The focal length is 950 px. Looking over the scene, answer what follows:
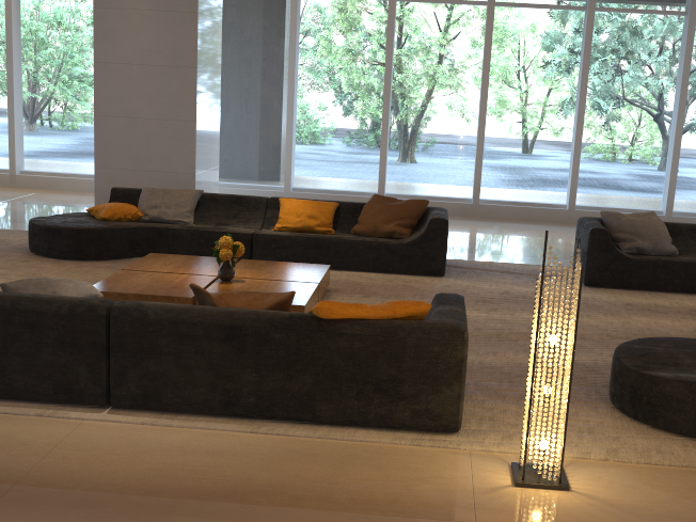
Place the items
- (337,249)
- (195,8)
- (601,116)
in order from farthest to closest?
1. (601,116)
2. (195,8)
3. (337,249)

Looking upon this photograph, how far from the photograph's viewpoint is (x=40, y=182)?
14.3 metres

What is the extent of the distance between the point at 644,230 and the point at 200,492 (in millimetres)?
6424

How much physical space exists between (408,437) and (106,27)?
8061 millimetres

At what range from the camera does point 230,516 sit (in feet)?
12.8

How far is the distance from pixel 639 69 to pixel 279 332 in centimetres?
1007

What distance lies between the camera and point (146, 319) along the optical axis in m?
4.94

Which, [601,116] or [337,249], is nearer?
[337,249]

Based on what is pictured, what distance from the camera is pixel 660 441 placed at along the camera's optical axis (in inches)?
195

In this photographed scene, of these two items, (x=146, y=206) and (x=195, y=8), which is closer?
(x=146, y=206)

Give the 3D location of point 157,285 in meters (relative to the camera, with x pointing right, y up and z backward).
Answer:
(-1.43, -0.19, -7.13)

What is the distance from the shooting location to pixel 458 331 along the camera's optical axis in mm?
4821

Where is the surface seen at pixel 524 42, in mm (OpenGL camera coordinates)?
(2502, 3093, -13455)

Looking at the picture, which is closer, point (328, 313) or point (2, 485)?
point (2, 485)

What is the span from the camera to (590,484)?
14.4 ft

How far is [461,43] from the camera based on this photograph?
13.5m

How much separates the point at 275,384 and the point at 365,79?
944 centimetres

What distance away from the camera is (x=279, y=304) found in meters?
5.08

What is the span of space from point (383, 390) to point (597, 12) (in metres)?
9.95

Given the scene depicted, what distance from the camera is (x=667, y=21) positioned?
13.2 meters

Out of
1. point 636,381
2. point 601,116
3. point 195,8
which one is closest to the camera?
point 636,381

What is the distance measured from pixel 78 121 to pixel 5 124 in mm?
1118

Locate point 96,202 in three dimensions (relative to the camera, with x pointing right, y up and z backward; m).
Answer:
(-3.08, 0.72, -11.71)
